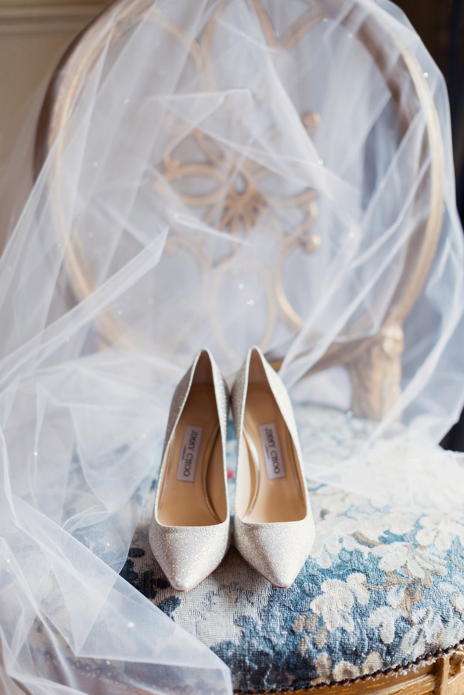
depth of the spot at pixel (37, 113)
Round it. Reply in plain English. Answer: It's 0.54 m away.
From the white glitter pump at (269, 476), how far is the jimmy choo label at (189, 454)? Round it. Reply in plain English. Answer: My estimate is 0.08 m.
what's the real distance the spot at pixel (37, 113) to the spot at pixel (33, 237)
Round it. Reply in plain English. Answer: They're about 0.15 m apart.
